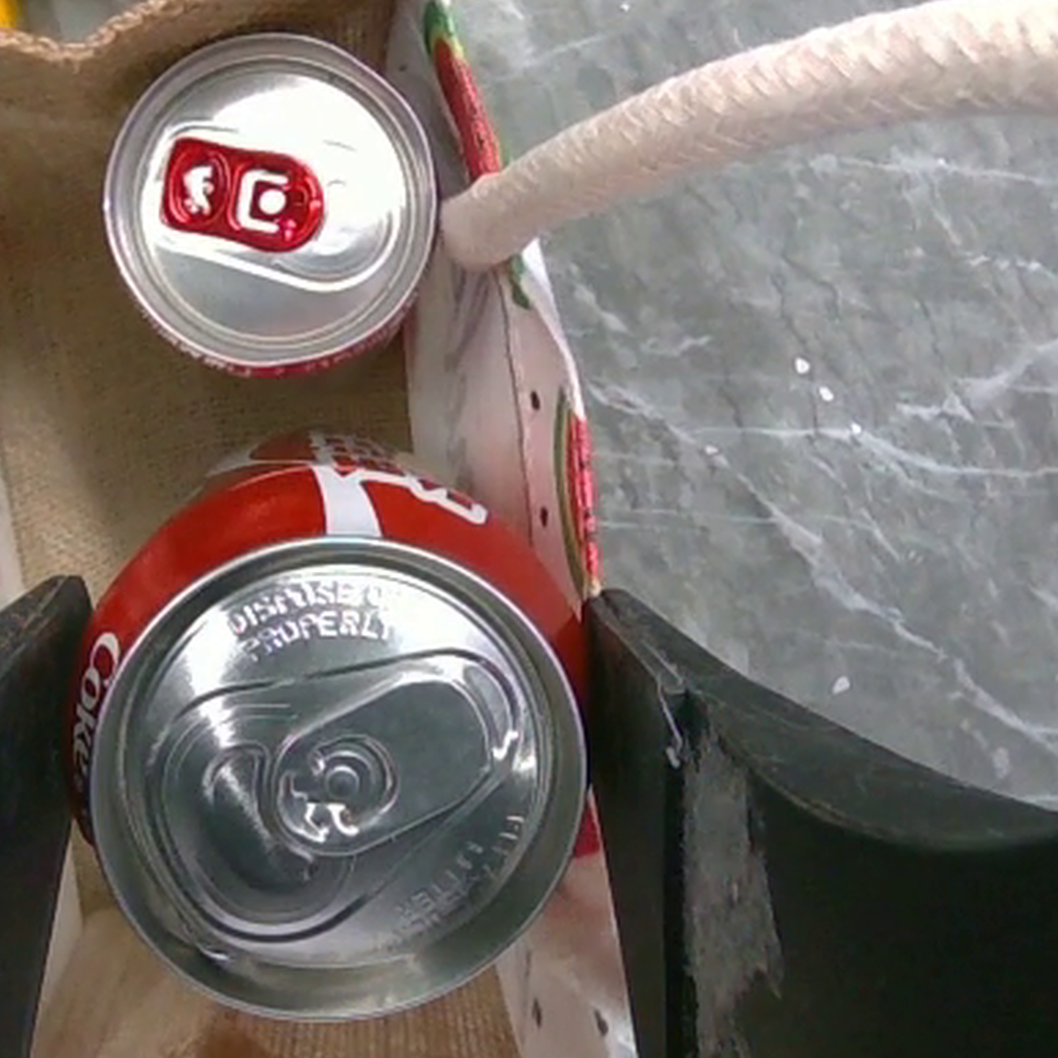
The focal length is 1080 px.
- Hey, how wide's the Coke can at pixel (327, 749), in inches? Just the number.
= 2.4
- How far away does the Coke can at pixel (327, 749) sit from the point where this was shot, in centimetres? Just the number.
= 11.3
